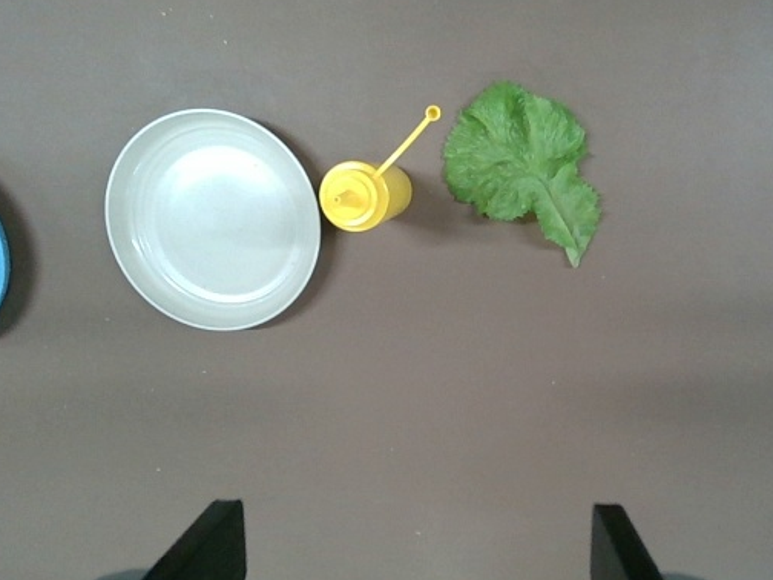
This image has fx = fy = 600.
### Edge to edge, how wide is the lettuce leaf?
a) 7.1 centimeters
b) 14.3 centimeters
b) 14.3 centimeters

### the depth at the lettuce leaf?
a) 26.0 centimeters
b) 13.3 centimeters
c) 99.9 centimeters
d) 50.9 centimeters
d) 50.9 centimeters

